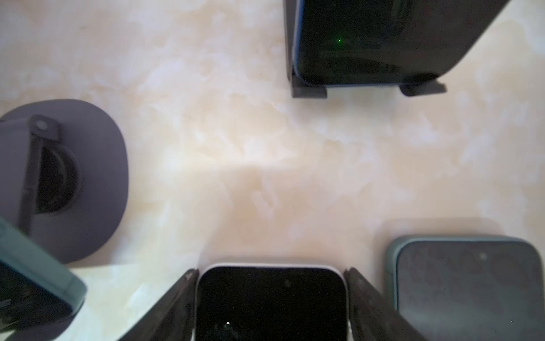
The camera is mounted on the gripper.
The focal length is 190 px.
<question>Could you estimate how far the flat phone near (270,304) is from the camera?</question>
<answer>roughly 3.6 in</answer>
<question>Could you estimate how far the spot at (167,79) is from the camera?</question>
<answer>roughly 4.2 in</answer>
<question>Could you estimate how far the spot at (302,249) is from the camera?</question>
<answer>roughly 3.9 in</answer>
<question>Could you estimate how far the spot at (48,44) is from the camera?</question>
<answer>roughly 4.2 in</answer>
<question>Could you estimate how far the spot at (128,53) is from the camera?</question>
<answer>roughly 4.2 in</answer>
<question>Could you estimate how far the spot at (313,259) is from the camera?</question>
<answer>roughly 3.9 in</answer>
